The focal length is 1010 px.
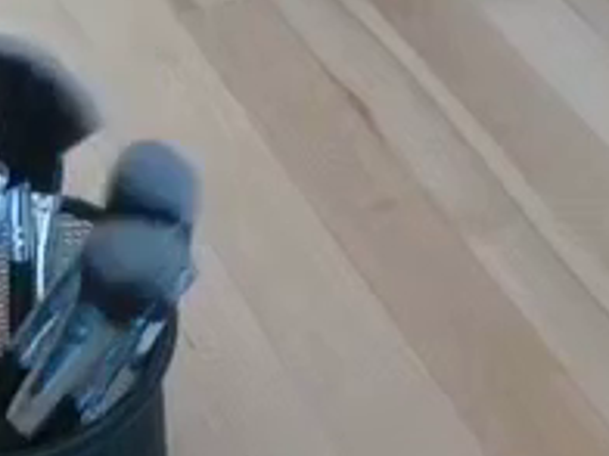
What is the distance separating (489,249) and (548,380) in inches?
2.76

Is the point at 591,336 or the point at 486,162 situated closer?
the point at 591,336

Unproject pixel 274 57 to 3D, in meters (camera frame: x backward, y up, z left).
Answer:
(-0.519, 0.083, 0.015)

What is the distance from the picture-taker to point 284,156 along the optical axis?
1.529ft

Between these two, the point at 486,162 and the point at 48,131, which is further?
the point at 486,162

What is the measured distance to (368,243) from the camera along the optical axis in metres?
0.43

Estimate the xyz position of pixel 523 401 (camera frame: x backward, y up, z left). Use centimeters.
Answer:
(-37.6, -6.6, -8.3)

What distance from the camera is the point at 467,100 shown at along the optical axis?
1.654 feet

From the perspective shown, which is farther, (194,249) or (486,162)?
(486,162)

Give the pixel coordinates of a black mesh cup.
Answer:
(10,432)

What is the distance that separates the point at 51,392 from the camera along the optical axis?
0.26m

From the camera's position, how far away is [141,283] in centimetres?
24.1

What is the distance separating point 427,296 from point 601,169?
0.402 feet

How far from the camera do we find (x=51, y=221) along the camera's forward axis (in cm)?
28.2

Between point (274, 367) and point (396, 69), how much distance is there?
19.9 centimetres

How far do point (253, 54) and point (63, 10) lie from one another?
10.1 centimetres

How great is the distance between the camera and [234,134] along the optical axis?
18.67 inches

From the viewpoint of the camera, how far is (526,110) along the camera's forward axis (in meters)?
0.50
